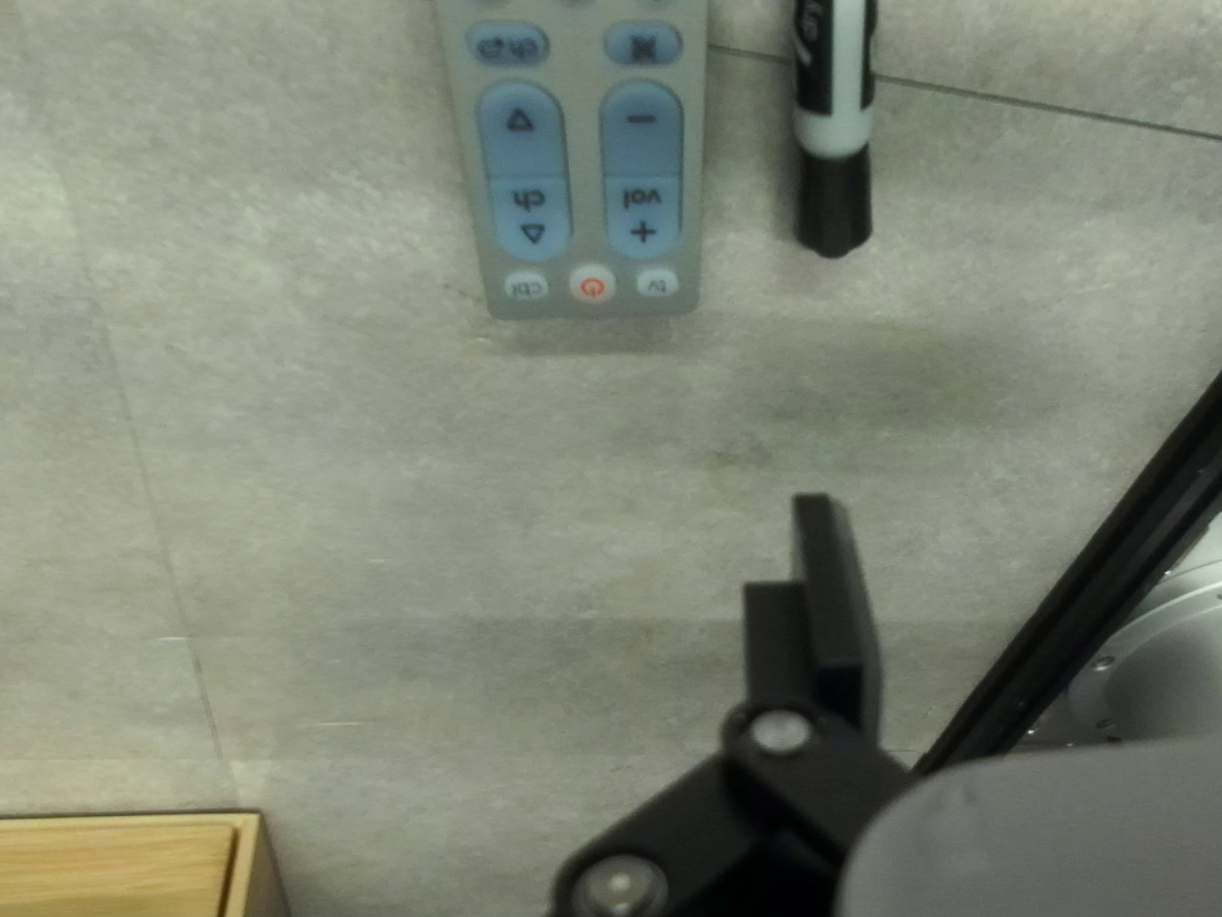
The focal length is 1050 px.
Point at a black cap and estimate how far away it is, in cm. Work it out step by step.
Pixel: (834, 178)
Edges: (831, 160), (834, 257)
Apparent size = sqrt((834 - 831)**2 + (257 - 160)**2) = 97 px
Actual size ~ 2.2 cm
Depth = focal length * actual size / apparent size = 1050 * 2.2 / 97 = 23.8 cm
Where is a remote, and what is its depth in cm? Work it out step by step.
Pixel: (575, 53)
Edges: (461, 149), (702, 149)
Apparent size = 702 - 461 = 241 px
Actual size ~ 4.6 cm
Depth = focal length * actual size / apparent size = 1050 * 4.6 / 241 = 20.0 cm
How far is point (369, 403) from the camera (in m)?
0.273
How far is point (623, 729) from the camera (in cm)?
42.3
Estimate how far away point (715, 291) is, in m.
0.259
